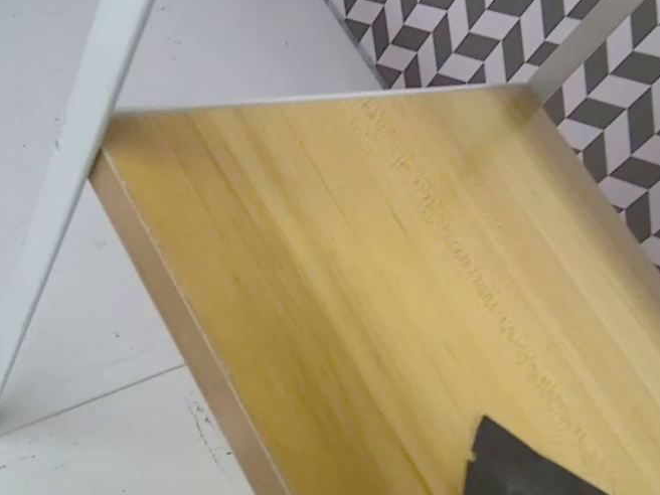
1. What's the camera depth reading for the spot at pixel column 115, row 474?
A) 6.2 cm
B) 2.9 cm
C) 13.1 cm
D) 27.8 cm
D
2. How far does the camera sit from the spot at pixel column 253, row 474?
A) 6.7 cm
B) 1.7 cm
C) 13.2 cm
D) 3.4 cm
C
3. Tell me if the spot at pixel column 512, row 377 is nearer to the camera than 10 cm.
A) Yes
B) No
B
4. Find the distance between the spot at pixel column 599, row 87 and the camera.
A) 153.9 cm
B) 85.6 cm
C) 47.6 cm
C
5. Checking: how far is the spot at pixel column 640, row 197 from my camera right now?
A) 47.0 cm
B) 121.7 cm
C) 29.2 cm
D) 75.6 cm
A
6. I want to know how far the spot at pixel column 400, row 279 is from the camera.
A) 8.9 cm
B) 2.1 cm
C) 4.3 cm
D) 18.1 cm
D
7. How much distance separates the camera from the spot at pixel column 538, row 314?
A) 20.9 cm
B) 11.6 cm
A
